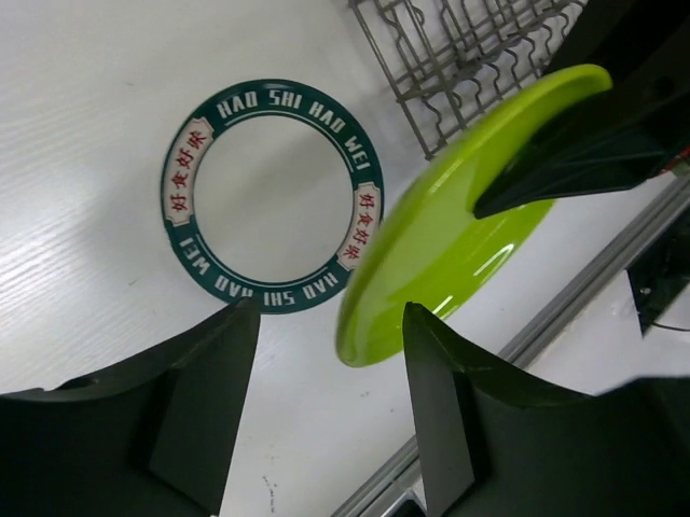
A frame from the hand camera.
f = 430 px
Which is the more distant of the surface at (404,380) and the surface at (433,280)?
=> The surface at (404,380).
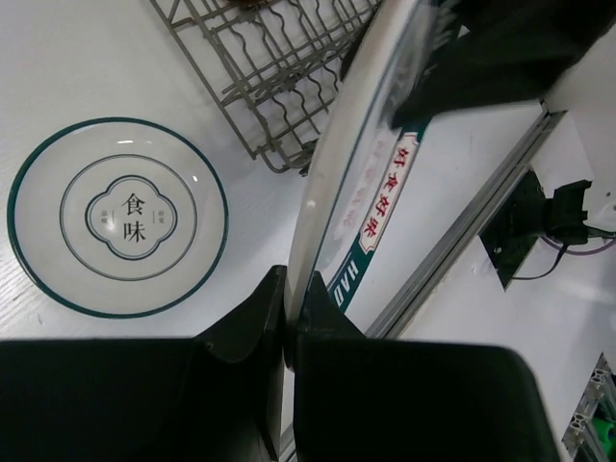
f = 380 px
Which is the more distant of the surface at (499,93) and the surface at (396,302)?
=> The surface at (396,302).
